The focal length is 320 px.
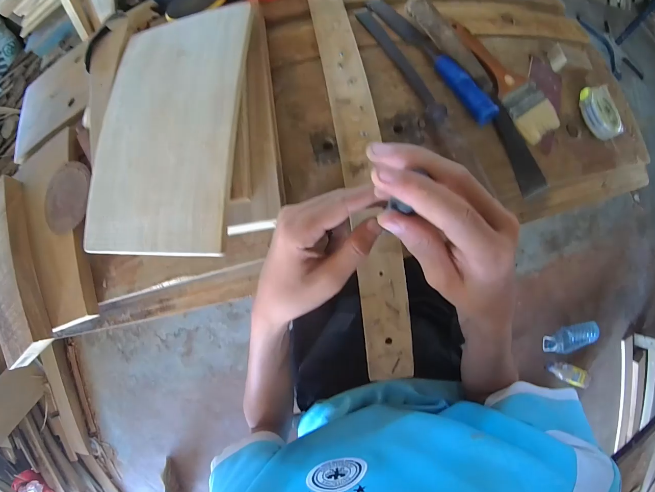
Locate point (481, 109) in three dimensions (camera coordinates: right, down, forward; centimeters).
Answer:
(15.4, -13.5, 26.4)

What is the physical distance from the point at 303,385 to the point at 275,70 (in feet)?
1.246

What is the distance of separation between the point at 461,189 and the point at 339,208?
0.083 m

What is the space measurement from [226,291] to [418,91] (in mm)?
288

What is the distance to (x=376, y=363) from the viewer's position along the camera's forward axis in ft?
0.861

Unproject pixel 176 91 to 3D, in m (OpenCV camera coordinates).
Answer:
(-0.139, -0.148, 0.246)

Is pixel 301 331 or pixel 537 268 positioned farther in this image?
pixel 537 268

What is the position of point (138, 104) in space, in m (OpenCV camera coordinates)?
(-0.183, -0.144, 0.248)

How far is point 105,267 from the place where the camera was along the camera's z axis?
11.90 inches

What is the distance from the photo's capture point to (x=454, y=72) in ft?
0.905

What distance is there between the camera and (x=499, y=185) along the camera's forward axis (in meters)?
0.283

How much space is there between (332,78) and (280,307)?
0.230 meters

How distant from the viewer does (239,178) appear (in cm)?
24.9

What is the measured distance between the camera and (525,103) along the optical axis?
0.904 ft

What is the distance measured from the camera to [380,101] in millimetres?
301

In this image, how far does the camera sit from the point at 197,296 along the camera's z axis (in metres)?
0.313

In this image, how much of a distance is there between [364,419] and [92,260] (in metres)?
0.368

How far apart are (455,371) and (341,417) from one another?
0.465 feet

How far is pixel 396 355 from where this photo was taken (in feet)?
0.857
